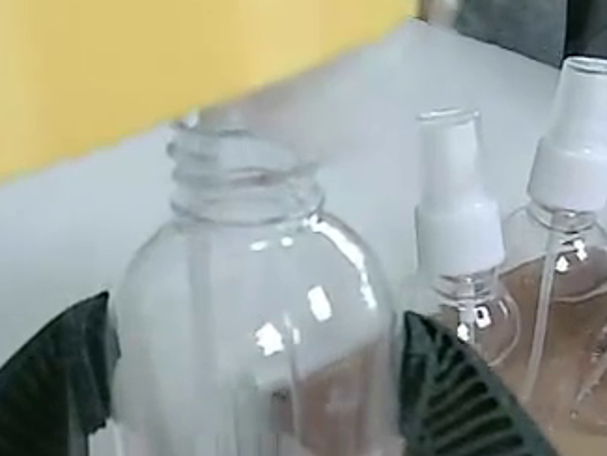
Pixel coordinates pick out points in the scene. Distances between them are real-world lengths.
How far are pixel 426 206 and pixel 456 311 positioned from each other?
33 millimetres

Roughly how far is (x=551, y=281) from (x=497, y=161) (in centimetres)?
24.9

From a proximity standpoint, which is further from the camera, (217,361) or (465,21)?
(465,21)

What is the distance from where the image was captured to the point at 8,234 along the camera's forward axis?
1.471ft

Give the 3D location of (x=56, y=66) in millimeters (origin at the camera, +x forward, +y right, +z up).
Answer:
(70, -21, 14)

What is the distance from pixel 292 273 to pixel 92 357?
33 millimetres

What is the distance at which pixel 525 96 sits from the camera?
0.600 meters

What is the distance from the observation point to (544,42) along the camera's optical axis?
25.64 inches

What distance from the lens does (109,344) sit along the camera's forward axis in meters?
0.122

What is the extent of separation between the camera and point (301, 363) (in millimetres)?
117

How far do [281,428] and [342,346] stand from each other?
15 millimetres

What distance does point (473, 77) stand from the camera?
2.031ft

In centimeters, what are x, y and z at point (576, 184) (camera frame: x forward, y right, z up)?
(26.5, 8.4, 1.4)

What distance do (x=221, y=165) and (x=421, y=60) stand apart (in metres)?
0.565

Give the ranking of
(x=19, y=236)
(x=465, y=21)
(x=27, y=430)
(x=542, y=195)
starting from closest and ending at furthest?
(x=27, y=430) < (x=542, y=195) < (x=19, y=236) < (x=465, y=21)

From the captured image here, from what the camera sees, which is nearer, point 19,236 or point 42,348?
point 42,348

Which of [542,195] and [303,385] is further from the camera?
[542,195]

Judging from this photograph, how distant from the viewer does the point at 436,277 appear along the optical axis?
242mm

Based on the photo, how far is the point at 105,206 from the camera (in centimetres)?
47.1

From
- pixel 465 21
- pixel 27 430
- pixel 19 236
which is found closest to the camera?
pixel 27 430

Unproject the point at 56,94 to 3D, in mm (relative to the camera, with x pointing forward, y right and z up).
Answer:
(71, -21, 11)

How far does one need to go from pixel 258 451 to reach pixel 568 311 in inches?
8.30

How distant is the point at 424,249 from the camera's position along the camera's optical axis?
0.790ft
